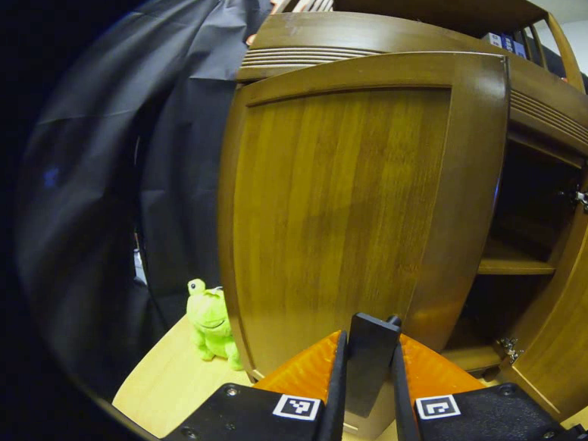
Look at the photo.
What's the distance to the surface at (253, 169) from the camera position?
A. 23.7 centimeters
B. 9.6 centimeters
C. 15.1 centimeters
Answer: A.
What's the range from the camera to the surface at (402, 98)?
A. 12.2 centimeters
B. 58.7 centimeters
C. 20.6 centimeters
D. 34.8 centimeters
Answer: A.
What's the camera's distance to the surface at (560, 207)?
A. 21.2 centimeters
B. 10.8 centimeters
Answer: A.
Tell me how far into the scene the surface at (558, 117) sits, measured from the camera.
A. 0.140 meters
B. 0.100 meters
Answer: A.
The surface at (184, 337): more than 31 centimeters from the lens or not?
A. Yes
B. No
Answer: A.
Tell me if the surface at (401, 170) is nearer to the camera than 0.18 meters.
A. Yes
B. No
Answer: A.
